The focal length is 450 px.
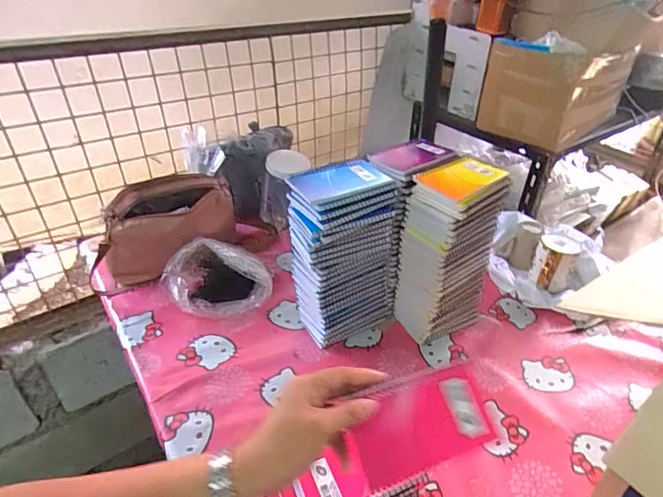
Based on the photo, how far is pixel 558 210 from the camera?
1.147 meters

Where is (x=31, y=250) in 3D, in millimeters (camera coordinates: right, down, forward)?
(-609, 4, 979)

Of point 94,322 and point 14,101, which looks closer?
point 14,101

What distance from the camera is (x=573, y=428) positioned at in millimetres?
606

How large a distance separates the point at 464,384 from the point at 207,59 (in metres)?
0.862

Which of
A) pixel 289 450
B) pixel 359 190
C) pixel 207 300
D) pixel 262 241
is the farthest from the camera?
pixel 262 241

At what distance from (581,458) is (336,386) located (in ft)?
1.296

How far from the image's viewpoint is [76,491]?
0.372 meters

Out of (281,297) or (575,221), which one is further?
(575,221)

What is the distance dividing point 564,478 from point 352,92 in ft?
3.402

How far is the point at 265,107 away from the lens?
111.7 cm

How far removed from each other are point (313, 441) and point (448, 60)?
1089mm

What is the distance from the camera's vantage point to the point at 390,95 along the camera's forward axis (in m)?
1.326

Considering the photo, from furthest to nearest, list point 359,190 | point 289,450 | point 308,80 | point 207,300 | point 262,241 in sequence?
point 308,80 → point 262,241 → point 207,300 → point 359,190 → point 289,450

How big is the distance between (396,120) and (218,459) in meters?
1.278

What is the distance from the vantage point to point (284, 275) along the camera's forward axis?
0.904m

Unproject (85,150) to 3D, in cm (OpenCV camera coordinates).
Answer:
(-47.9, -19.2, 93.2)

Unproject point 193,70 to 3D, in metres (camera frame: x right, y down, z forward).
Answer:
(-0.286, -0.374, 0.970)

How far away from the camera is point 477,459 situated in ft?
1.910

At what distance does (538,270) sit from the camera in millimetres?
827

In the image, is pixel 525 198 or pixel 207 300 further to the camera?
pixel 525 198

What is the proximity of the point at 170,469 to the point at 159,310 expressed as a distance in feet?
1.595

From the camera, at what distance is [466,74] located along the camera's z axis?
1.149 meters
